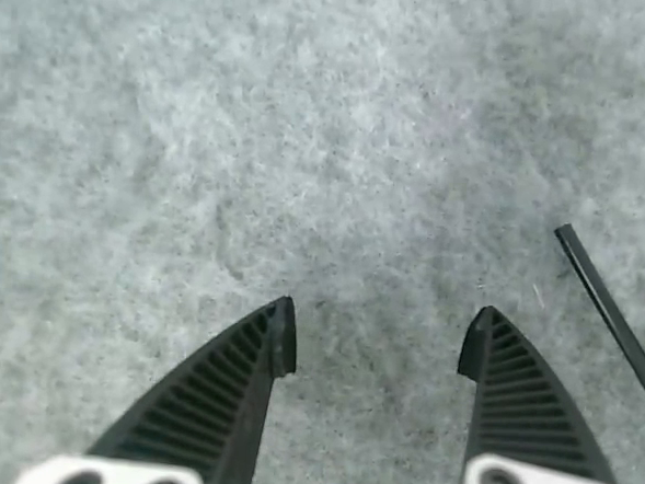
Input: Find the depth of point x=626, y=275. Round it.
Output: 14 centimeters
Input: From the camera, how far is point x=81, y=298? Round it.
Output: 13 centimeters
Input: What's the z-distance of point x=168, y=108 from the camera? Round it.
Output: 13 centimeters
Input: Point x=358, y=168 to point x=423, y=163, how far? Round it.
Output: 2 centimeters
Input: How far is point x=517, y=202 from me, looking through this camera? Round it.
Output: 14 centimeters
